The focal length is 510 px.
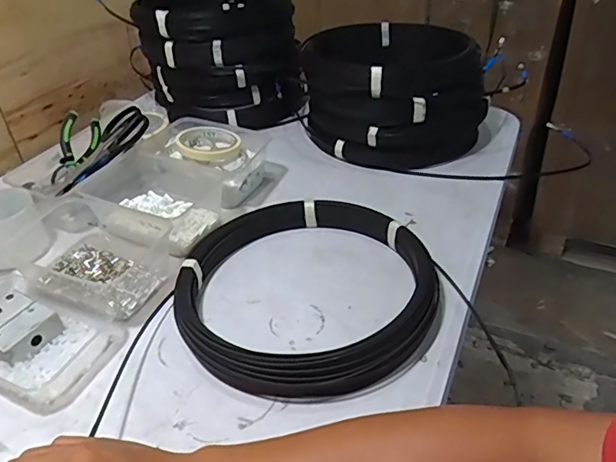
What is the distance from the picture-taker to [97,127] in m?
0.776

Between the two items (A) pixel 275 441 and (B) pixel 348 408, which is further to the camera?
(B) pixel 348 408

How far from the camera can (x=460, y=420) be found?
14.53 inches

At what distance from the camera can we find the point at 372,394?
0.463 metres

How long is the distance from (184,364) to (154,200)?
0.960ft

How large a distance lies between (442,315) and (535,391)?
2.975 ft

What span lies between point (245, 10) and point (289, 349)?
722 millimetres

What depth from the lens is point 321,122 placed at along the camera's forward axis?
0.806 meters

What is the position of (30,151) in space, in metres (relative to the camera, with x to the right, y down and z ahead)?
(-0.549, -0.157, 1.004)

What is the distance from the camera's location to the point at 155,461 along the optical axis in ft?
1.163

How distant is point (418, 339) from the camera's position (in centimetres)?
50.1

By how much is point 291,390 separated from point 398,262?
0.218m

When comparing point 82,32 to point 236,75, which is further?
point 82,32

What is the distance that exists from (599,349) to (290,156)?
1.072 m

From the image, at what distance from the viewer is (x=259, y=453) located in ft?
1.204

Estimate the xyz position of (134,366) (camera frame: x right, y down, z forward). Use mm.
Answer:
(-177, 138, 516)

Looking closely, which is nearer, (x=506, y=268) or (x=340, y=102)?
(x=340, y=102)

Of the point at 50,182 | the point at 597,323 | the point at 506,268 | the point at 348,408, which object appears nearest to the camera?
the point at 348,408

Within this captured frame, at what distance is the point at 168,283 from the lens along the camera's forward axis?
608mm

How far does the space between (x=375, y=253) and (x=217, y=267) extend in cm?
19.7

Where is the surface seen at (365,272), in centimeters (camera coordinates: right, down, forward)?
(6.8, 4.9, 60.3)

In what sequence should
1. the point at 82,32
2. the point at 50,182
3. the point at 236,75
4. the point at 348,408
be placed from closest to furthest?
1. the point at 348,408
2. the point at 50,182
3. the point at 236,75
4. the point at 82,32

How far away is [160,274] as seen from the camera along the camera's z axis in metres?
0.625
